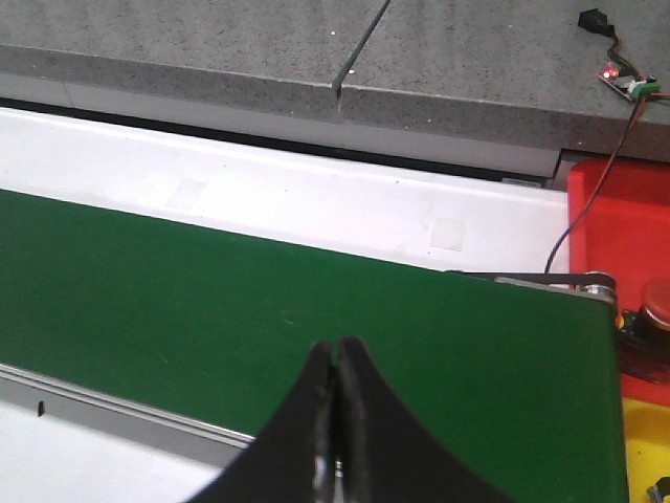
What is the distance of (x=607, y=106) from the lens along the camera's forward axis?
0.46 meters

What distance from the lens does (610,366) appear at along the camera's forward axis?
0.31m

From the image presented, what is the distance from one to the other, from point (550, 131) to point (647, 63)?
136mm

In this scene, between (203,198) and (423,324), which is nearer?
(423,324)

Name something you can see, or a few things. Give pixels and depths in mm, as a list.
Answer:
- green belt [262,314]: 352 mm
- yellow tray [643,446]: 344 mm
- reddish button [657,301]: 334 mm
- small circuit board [628,84]: 461 mm
- red tray [613,210]: 497 mm

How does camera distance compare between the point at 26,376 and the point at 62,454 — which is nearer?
the point at 26,376

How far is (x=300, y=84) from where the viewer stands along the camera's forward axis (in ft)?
1.70

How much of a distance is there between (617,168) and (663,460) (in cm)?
26.3

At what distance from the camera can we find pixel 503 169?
0.54m

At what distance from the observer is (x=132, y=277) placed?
0.38 m

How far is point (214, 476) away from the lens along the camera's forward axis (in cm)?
35.0

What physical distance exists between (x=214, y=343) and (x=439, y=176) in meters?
0.32

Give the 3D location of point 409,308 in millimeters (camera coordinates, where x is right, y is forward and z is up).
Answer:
(53, 349, -47)

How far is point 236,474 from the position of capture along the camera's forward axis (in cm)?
6.6

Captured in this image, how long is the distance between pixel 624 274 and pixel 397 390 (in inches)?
10.13

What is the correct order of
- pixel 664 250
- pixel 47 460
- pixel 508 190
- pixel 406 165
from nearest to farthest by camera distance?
pixel 47 460 < pixel 664 250 < pixel 508 190 < pixel 406 165

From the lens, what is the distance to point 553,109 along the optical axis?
18.09 inches

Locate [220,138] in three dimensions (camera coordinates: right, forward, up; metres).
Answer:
(-0.135, 0.625, 0.122)
